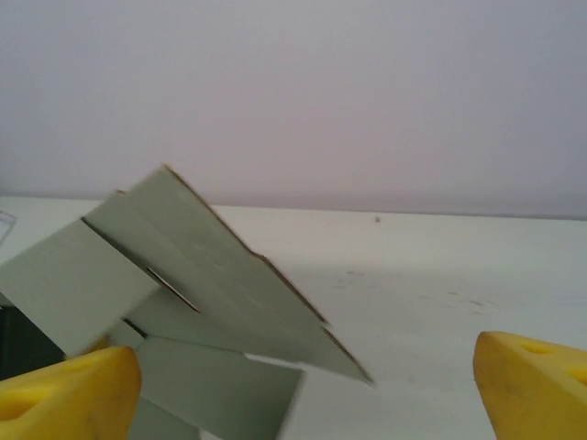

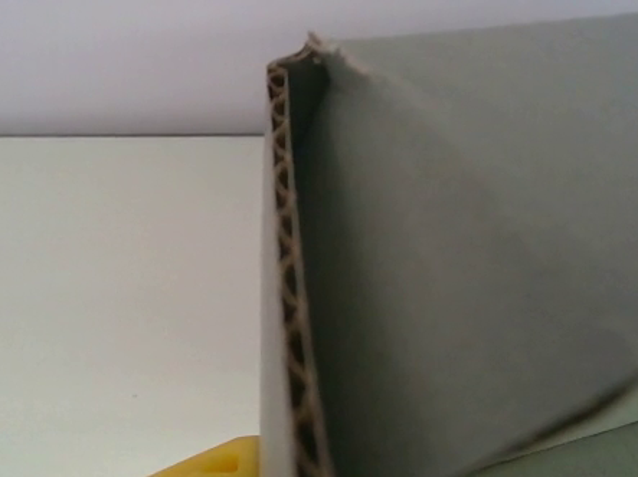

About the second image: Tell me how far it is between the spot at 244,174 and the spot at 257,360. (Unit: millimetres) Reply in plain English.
The vector from the spot at 244,174 to the spot at 257,360 has a length of 151 mm.
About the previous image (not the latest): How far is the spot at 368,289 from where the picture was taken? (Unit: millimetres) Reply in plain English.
The distance from the camera to the spot at 368,289 is 437 mm.
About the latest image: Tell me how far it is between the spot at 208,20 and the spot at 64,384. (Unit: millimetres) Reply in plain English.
The Euclidean distance from the spot at 208,20 to the spot at 64,384 measures 262 mm.
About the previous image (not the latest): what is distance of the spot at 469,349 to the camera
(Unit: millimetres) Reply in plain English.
The camera's distance to the spot at 469,349 comes out to 359 mm.
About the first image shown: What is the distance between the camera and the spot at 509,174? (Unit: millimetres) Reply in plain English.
Looking through the camera, the spot at 509,174 is about 501 mm away.
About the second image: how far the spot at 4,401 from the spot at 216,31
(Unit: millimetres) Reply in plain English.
The real-world distance between the spot at 4,401 and the spot at 216,31 is approximately 286 mm.
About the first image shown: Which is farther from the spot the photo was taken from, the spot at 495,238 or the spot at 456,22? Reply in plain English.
As for the spot at 495,238 and the spot at 456,22, the farther away is the spot at 495,238.
